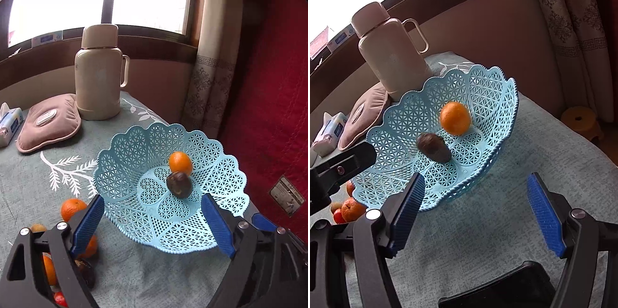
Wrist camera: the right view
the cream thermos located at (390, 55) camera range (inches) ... 15.1
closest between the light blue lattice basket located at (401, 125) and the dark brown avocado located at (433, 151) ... dark brown avocado
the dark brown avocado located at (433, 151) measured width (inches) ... 1.1
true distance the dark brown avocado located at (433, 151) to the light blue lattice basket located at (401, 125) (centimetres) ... 11.1
